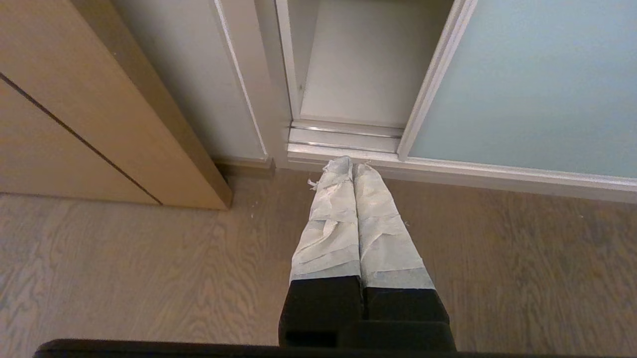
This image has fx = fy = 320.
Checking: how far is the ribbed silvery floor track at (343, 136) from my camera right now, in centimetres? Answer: About 78.2 centimetres.
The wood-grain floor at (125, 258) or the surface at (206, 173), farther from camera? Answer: The wood-grain floor at (125, 258) is more distant.
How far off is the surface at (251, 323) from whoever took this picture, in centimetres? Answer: The camera is 67.0 centimetres from the surface at (251, 323).
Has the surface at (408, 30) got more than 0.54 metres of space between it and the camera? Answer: yes
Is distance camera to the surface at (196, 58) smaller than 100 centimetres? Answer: yes
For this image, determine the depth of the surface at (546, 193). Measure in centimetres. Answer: It's about 78.7 centimetres away.
